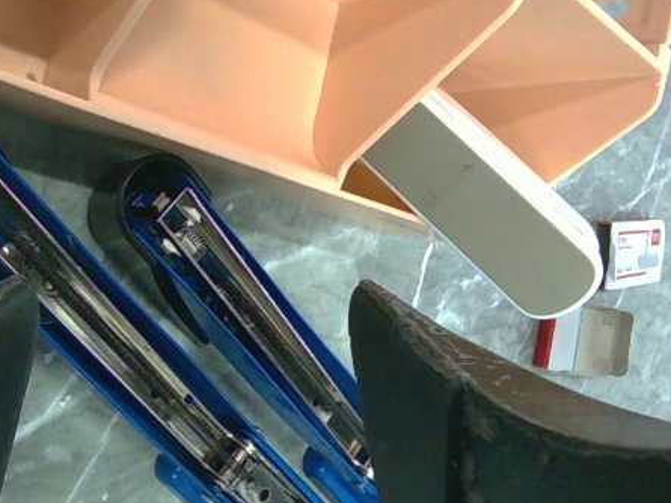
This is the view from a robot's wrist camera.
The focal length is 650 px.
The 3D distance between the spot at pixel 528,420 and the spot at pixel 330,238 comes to eighteen centimetres.
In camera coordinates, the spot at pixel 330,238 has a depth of twenty-five centimetres.
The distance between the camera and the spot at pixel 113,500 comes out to twenty centimetres.
